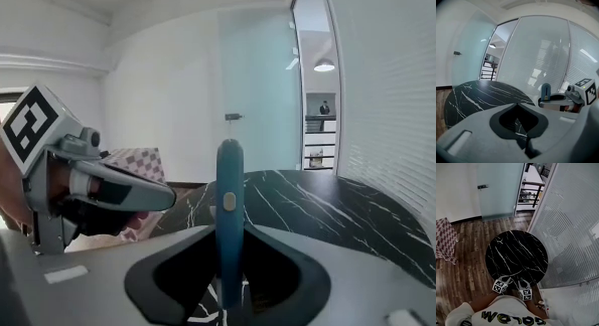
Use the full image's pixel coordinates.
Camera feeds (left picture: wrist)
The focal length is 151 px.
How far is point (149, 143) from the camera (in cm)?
214.0
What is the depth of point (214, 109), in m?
1.847
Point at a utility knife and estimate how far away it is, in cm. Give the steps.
Position in the image: (230, 190)
Edge pixels: (215, 224), (244, 224)
Size in the image = 244 − 215 = 29 px
Physical size ≈ 1.6 cm
Distance from the camera = focal length × physical size ÷ size in the image = 151 × 1.6 ÷ 29 = 8.3 cm
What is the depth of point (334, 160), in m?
0.875
